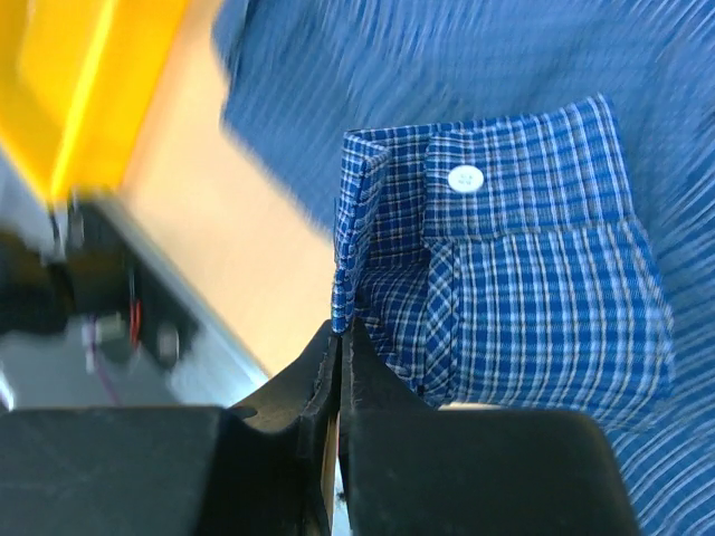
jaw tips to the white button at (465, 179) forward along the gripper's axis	4.7 centimetres
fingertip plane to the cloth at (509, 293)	0.7 centimetres
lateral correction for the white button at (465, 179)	4.4 centimetres right
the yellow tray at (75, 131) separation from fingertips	33.4 centimetres
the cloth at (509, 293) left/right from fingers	5.5 centimetres right
